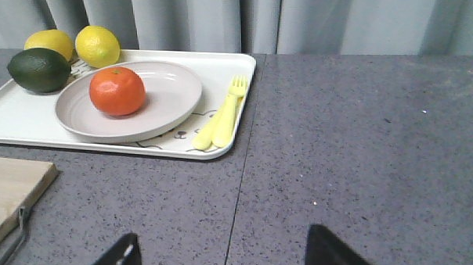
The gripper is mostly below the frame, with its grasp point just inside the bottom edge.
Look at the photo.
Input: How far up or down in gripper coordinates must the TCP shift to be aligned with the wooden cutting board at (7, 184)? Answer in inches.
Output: down by 4.2
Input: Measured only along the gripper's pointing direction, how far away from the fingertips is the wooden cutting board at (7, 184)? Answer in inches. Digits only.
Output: 10.9
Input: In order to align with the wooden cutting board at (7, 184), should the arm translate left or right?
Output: left
